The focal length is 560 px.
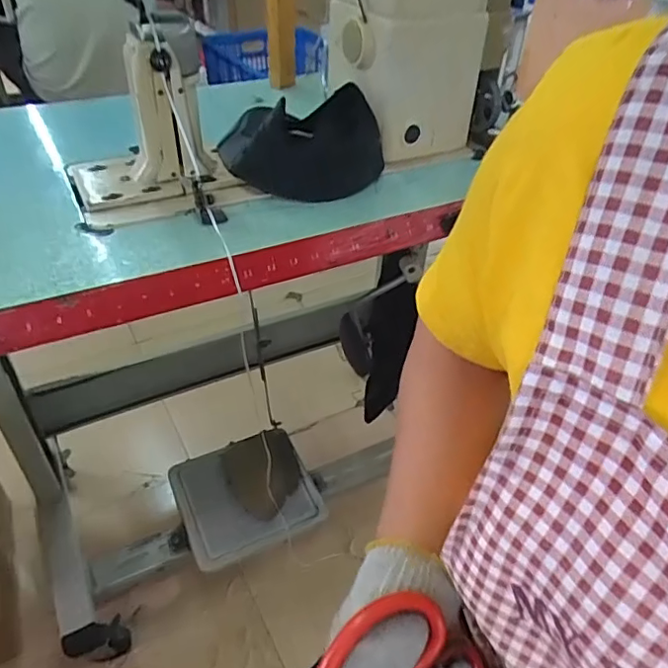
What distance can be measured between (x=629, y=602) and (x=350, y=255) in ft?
1.56

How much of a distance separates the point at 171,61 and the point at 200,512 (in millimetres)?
752

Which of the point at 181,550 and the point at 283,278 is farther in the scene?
the point at 181,550

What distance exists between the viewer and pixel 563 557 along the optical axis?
0.688 ft

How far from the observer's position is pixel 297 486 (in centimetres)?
112.6

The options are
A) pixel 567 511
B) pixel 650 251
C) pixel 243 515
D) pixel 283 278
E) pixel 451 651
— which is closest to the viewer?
pixel 650 251

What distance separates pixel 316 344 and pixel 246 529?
0.43 meters

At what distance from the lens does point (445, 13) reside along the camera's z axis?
0.65 metres

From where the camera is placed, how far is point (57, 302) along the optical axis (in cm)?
49.8

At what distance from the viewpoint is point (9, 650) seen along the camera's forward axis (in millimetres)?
942

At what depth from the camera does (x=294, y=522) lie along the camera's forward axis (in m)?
1.06

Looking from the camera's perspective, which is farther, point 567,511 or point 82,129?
point 82,129

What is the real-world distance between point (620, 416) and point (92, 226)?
553 mm

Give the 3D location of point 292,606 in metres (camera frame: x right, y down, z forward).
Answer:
(-0.078, 0.506, 1.043)

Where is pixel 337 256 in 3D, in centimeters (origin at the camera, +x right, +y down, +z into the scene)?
(0.4, -8.5, 61.5)

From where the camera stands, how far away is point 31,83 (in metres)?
1.64

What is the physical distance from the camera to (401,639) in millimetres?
279

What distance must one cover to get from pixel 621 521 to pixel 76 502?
123.1 cm

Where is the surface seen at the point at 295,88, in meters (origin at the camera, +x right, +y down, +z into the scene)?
(-0.066, -0.424, 0.969)

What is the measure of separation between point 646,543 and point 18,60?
205.2cm

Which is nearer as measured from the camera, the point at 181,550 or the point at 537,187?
the point at 537,187

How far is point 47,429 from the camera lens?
1055mm

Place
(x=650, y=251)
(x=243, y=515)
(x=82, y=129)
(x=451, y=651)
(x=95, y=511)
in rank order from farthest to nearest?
1. (x=95, y=511)
2. (x=243, y=515)
3. (x=82, y=129)
4. (x=451, y=651)
5. (x=650, y=251)
